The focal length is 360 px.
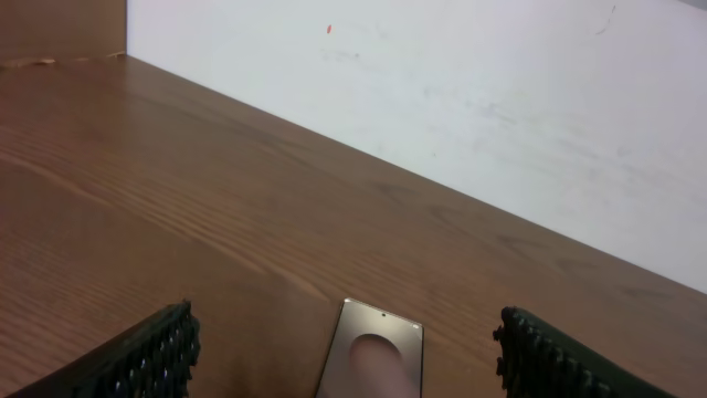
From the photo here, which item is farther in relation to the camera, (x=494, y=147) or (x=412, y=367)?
(x=494, y=147)

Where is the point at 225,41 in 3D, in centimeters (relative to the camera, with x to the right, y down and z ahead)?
(-21.7, -26.3, 59.4)

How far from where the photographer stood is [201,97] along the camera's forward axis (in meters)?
0.59

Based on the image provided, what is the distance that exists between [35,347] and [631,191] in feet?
2.39

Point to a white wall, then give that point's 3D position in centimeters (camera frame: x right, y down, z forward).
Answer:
[496,100], at (21.4, -15.2, 54.5)

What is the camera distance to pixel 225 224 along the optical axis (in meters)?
0.36

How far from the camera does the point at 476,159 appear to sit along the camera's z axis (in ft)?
1.94

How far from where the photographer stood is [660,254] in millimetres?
603

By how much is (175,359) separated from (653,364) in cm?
50.8

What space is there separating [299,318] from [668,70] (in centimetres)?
58.3

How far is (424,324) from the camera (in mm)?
335

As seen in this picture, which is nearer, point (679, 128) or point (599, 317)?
point (599, 317)

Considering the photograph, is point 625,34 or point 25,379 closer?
point 25,379

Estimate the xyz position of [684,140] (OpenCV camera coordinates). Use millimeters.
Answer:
(481, -86, 521)

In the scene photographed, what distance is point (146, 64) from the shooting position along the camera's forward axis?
0.63m

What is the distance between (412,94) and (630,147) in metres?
0.34

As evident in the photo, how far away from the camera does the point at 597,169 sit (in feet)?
1.84

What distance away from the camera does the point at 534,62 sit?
513 millimetres
